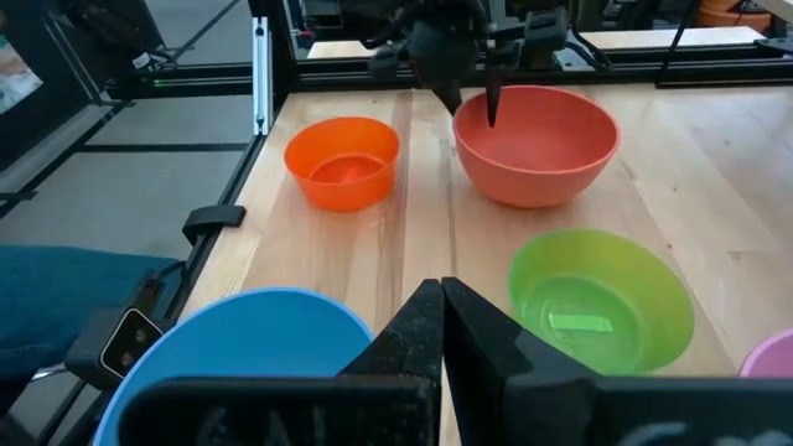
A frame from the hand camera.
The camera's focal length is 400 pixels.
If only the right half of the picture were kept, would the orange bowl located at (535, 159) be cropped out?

no

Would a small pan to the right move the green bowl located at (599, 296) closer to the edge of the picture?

no

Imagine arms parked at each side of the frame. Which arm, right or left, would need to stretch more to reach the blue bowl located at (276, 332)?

right

